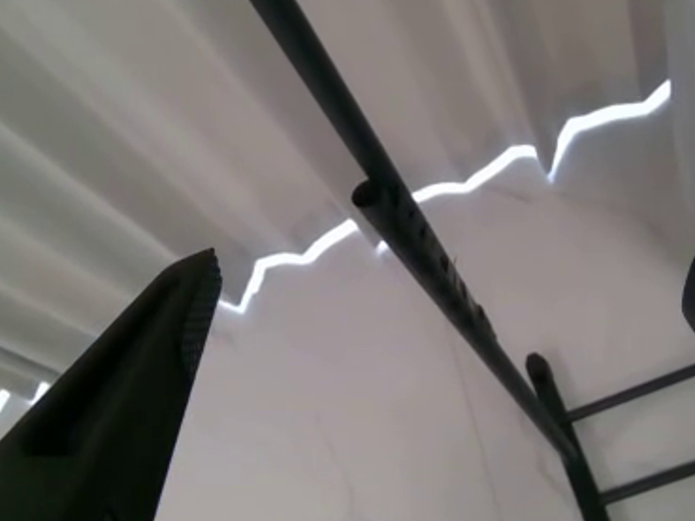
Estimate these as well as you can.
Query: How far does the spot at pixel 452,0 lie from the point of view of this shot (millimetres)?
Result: That's 1079 mm.
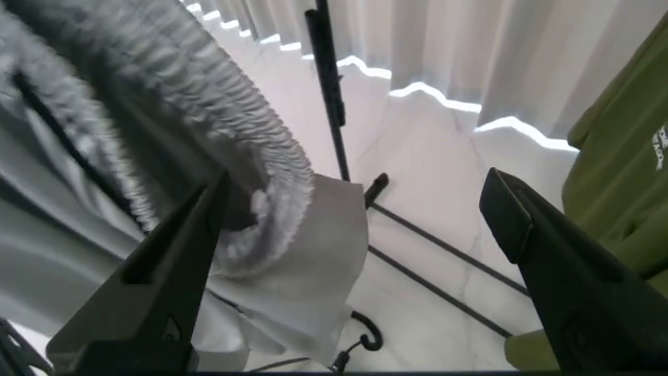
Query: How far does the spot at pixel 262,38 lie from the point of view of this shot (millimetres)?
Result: That's 1902 mm.
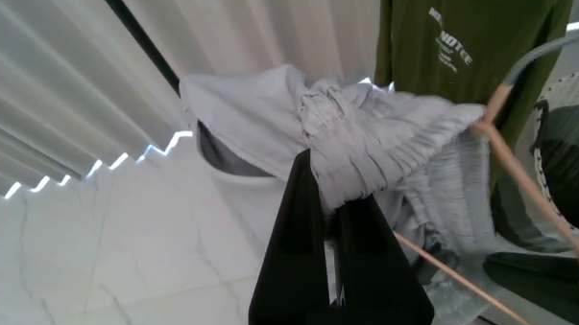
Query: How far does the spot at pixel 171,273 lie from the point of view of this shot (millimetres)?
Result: That's 1347 mm.
